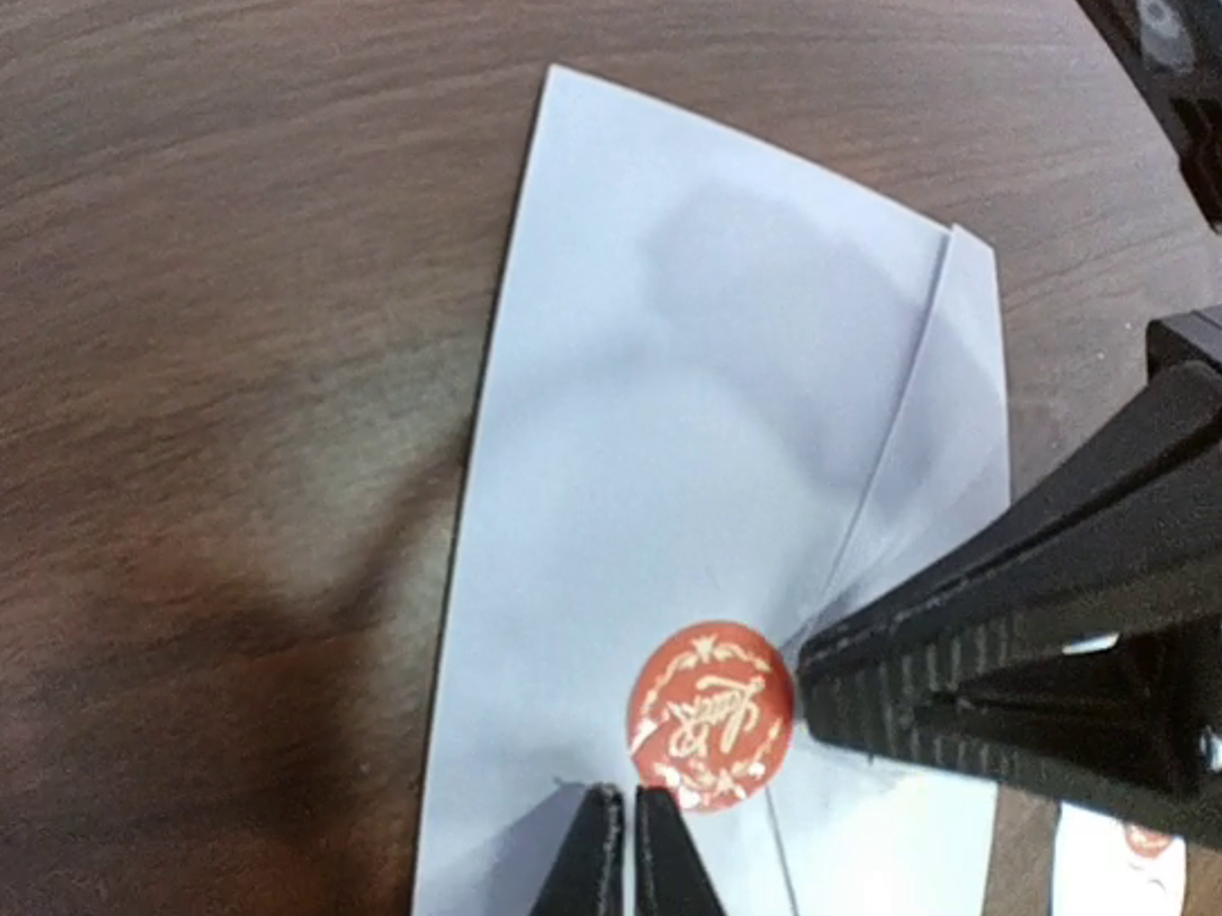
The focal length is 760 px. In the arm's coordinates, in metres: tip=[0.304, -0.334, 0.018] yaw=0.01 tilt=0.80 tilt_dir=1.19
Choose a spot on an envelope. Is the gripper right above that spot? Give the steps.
Envelope: at (746, 412)
Where the gripper would land: (606, 806)
Gap right in the image ≈ 0.024 m
Gap up in the image ≈ 0.063 m
Image right, in the arm's axes = (cos(yaw), sin(yaw)) = (cos(0.01), sin(0.01)) = (1.000, 0.010)
Image up, in the arm's axes = (-sin(yaw), cos(yaw)) = (-0.010, 1.000)
Move = gap right × image right + gap up × image up = 0.024 × (1.000, 0.010) + 0.063 × (-0.010, 1.000) = (0.023, 0.063) m
Goal = tip + move = (0.304, -0.334) + (0.023, 0.063) = (0.327, -0.271) m
Length of the move = √(0.023² + 0.063²) = 0.067 m
Lined up (within 0.02 m)? 0.067 ≥ 0.02, so no
